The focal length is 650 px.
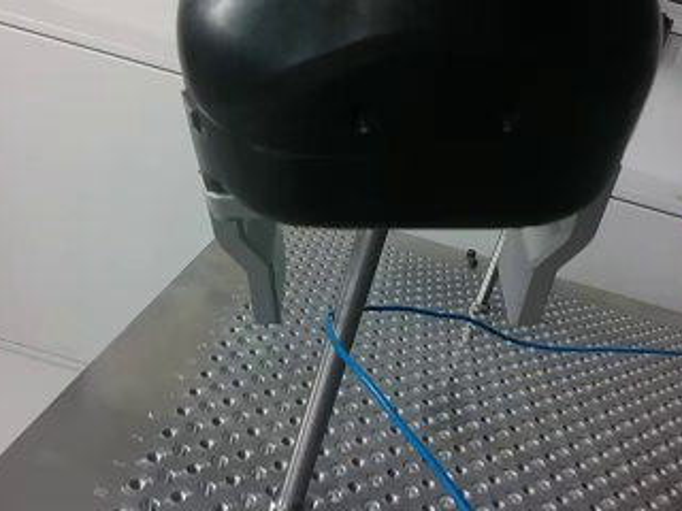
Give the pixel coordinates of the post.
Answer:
[320, 405]

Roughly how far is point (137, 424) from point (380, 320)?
0.234 m

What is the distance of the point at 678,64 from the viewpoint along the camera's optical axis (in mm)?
1268

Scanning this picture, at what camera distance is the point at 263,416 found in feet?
1.205

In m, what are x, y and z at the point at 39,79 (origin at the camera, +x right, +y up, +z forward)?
(-0.552, 0.322, 1.209)

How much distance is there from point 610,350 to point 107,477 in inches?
17.88

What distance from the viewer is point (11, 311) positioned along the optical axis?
1.398 meters

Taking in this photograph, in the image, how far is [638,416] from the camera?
0.485 metres

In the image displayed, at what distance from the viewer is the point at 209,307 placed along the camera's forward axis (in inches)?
18.43

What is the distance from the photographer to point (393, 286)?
59.5 cm

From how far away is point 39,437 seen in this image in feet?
1.017

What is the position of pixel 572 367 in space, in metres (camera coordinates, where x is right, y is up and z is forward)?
(0.192, -0.093, 0.535)

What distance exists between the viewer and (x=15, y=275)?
4.471ft

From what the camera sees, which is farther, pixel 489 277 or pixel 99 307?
pixel 99 307

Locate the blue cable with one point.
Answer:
(399,420)

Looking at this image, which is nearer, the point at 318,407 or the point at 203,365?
the point at 318,407

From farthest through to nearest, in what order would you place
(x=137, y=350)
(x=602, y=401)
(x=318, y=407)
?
(x=602, y=401)
(x=137, y=350)
(x=318, y=407)

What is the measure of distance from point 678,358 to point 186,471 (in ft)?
1.625

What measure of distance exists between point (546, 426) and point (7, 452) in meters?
0.326
